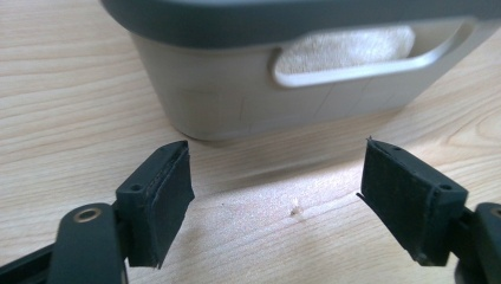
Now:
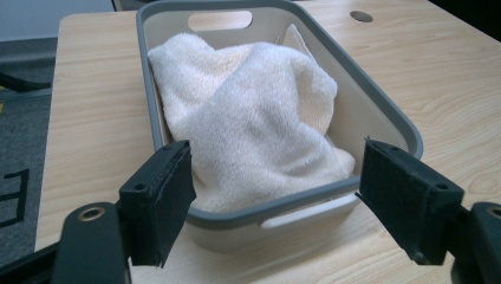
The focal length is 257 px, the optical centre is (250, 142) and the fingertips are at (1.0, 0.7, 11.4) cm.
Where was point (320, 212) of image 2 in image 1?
[374, 76]
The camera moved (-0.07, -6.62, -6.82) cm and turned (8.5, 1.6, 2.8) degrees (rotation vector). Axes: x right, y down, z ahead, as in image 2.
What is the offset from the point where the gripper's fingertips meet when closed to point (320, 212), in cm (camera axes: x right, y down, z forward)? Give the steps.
Match in image 1: (374, 76)
Lens distortion: small
Corrected for the turn = (374, 76) rotated by (-8.5, -1.6, -2.8) degrees = (360, 110)
Parallax in y = 110 - 212 = -102 px
Pixels from centre = 110 - 142 = -32 px
Depth = (focal length * move down - pixels from centre * move ahead) / parallax = (257 * (-6.62) - (-32) * (-6.82)) / (-102) = (-1701.34 - 218.24) / (-102) = -1919.58 / (-102) = 18.8 cm
Right of the camera = (x - centre x) * depth / focal length = (320 - 250) * 18.8 / 257 = 5.1 cm
Down from the camera = (y - centre y) * depth / focal length = (212 - 142) * 18.8 / 257 = 5.1 cm
Offset = (right, down, depth) - fingertips = (5.1, 5.1, 18.8) - (1.0, 0.7, 11.4) = (4.1, 4.4, 7.4) cm
Would the fingertips close on that exact spot? no
